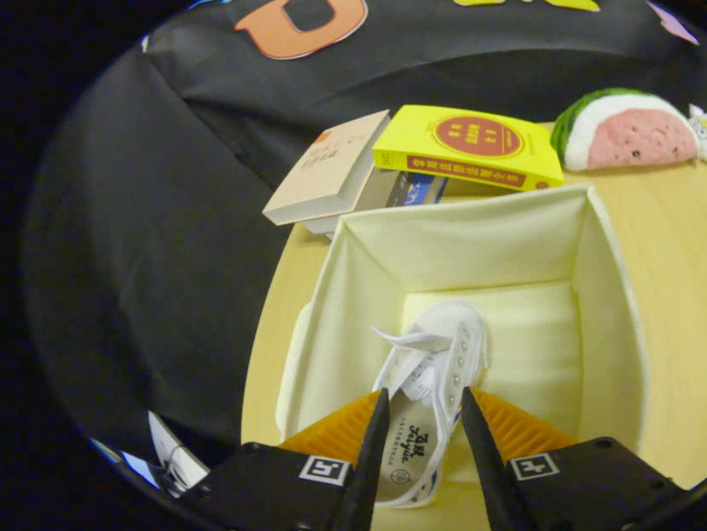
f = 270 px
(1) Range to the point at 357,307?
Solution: 0.229 metres
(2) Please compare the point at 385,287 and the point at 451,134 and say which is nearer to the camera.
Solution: the point at 385,287
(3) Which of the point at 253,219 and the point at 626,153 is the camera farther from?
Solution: the point at 253,219
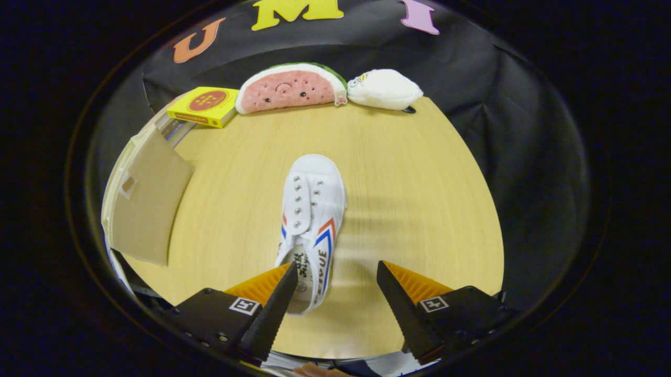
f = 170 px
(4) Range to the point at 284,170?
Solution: 0.277 metres
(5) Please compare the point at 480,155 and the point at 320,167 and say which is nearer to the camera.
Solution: the point at 320,167
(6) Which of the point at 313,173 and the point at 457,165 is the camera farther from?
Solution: the point at 457,165
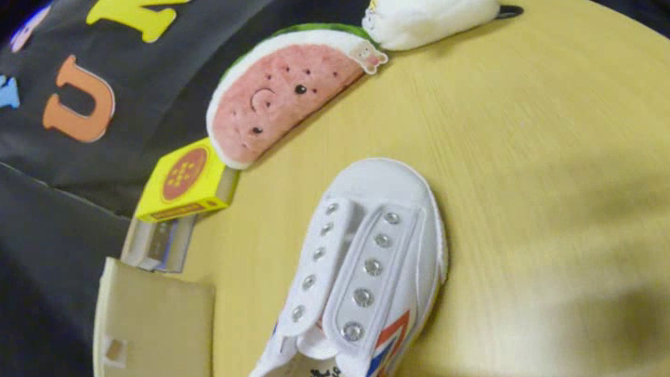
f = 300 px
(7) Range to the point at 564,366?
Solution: 0.089 metres
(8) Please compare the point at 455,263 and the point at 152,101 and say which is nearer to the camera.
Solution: the point at 455,263
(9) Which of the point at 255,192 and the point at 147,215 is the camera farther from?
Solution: the point at 147,215
